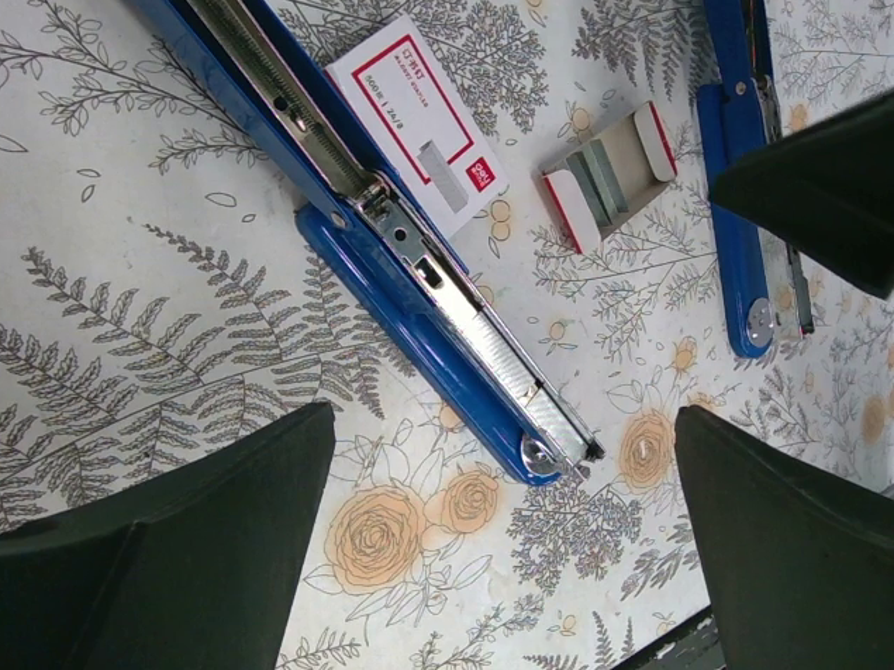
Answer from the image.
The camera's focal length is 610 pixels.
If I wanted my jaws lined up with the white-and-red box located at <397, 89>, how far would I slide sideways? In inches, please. 1.5 inches left.
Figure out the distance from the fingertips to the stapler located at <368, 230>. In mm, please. Approx. 74 millimeters.
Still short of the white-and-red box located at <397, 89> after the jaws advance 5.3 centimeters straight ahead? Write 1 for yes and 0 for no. 1
